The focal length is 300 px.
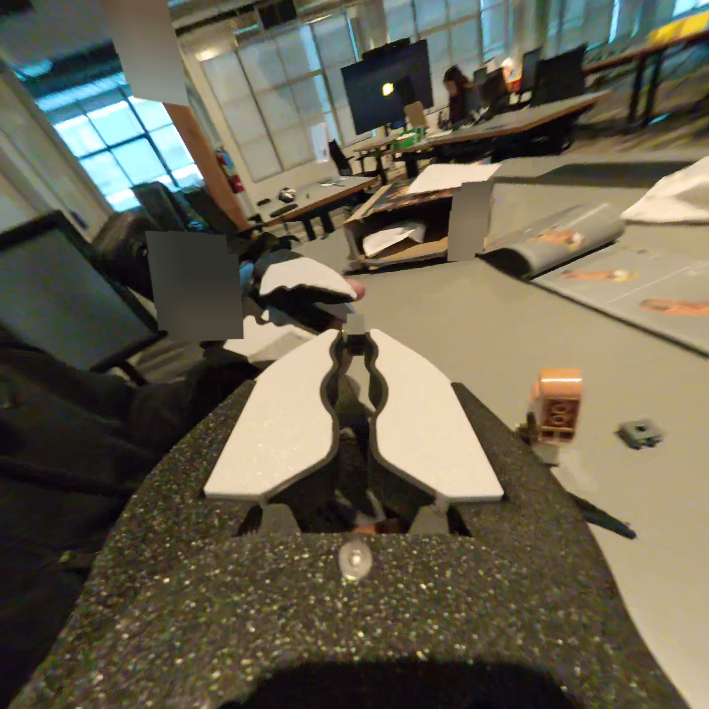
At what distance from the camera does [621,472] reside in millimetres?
184

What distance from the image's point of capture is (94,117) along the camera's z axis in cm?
470.1

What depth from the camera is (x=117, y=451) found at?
0.242 m

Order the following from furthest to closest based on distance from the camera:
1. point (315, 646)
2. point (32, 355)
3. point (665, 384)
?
1. point (32, 355)
2. point (665, 384)
3. point (315, 646)

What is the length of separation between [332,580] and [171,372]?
2.545m

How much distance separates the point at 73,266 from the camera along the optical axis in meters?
0.631

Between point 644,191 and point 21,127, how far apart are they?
4.325 meters

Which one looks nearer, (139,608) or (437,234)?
(139,608)

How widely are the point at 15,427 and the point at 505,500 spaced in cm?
27.9

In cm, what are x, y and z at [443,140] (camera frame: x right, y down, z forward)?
(81.0, -194.8, 270.3)

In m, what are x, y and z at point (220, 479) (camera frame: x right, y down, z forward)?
(-0.029, 0.028, 0.065)

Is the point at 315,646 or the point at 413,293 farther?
the point at 413,293

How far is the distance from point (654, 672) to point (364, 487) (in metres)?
0.197

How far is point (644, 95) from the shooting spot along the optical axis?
4073 mm

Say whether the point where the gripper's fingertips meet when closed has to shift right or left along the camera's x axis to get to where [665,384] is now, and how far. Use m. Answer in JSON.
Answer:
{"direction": "right", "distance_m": 0.227}

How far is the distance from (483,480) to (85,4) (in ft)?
16.263

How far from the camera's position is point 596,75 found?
4051 mm

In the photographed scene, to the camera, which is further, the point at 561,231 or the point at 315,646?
the point at 561,231

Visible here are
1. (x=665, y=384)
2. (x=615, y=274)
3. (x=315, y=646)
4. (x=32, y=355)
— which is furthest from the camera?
(x=615, y=274)

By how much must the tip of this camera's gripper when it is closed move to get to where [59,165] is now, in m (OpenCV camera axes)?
(-2.854, -1.823, 2.736)

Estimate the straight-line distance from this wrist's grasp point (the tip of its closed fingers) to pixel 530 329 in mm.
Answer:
244

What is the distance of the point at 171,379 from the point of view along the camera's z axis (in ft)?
6.911

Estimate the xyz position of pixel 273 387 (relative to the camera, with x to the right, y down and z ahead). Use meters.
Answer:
(-0.025, 0.010, 0.093)

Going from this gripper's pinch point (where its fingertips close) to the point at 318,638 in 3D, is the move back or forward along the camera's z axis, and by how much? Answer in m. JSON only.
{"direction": "back", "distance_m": 0.103}

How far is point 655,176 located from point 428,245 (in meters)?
0.383

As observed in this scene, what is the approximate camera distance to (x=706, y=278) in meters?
0.282

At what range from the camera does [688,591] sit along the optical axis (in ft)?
0.453
